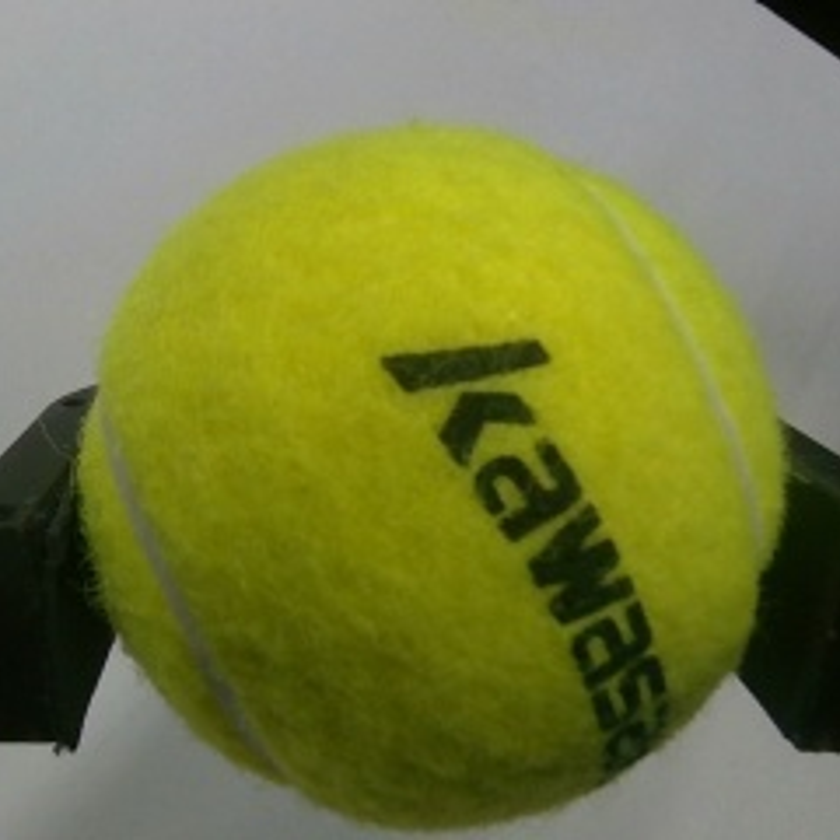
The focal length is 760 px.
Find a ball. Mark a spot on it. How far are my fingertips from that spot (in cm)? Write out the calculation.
Where the fingertips would meet: pixel (383, 433), depth ≈ 11.2 cm
Ball: pixel (432, 474), depth ≈ 4.1 cm
Forward = object depth - fingertip depth = 4.1 - 11.2 = -7.1 cm
Right of the fingertips ≈ -0.4 cm
Down from the fingertips ≈ 0.1 cm
Total distance = sqrt(forward^2 + right^2 + down^2) = sqrt((-7.1)^2 + (-0.4)^2 + 0.1^2) = 7.1 cm
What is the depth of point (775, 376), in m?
0.266
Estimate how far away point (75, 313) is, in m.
0.208
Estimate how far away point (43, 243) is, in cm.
21.4
